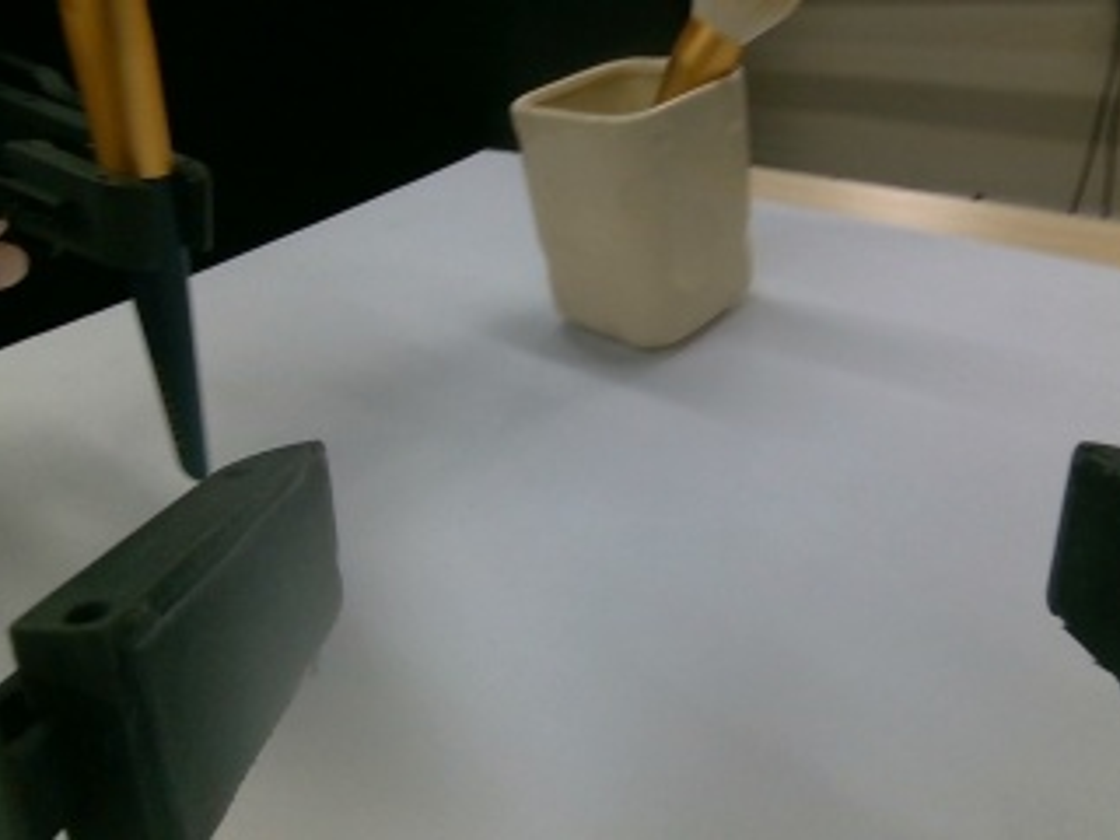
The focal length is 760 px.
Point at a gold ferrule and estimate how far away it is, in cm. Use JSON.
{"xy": [110, 40], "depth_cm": 18.1}
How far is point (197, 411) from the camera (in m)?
0.23
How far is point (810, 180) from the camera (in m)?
0.56
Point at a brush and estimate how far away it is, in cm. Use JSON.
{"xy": [701, 54], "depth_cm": 30.9}
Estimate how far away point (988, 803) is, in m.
0.17
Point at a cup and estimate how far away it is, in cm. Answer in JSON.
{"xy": [635, 166], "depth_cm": 29.5}
